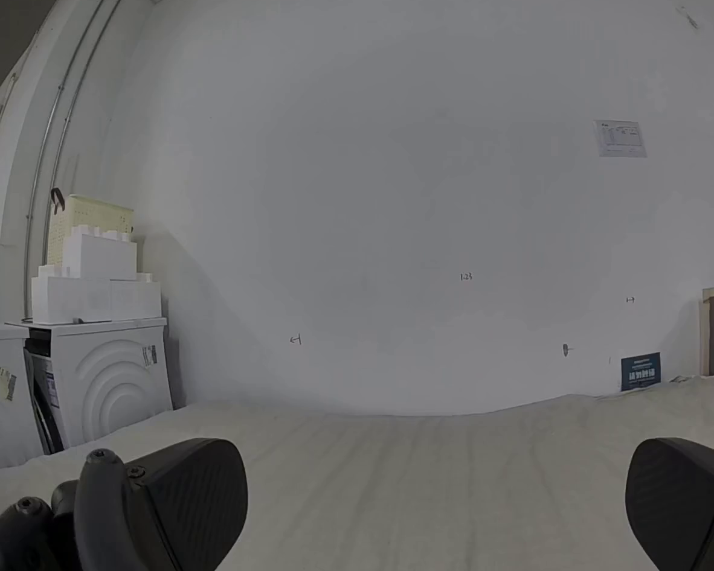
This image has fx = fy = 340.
nearer of the spot at pixel <549, 486> and the spot at pixel <448, 206> - the spot at pixel <549, 486>
the spot at pixel <485, 137> depth from viewpoint - 43.7 in
the spot at pixel <444, 141> depth estimate - 45.4 in
depth of the spot at pixel <373, 5> - 49.9 in
distance camera to the spot at pixel <660, 119> - 35.1 in
